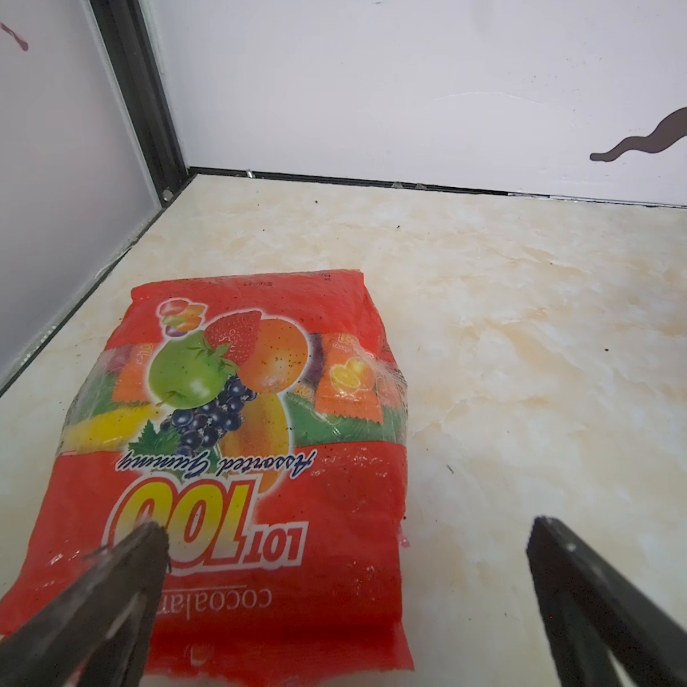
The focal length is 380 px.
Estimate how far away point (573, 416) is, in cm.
21.5
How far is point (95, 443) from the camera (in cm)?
15.2
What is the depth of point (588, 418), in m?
0.214
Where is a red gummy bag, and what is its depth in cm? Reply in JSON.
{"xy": [237, 423], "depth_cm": 16.1}
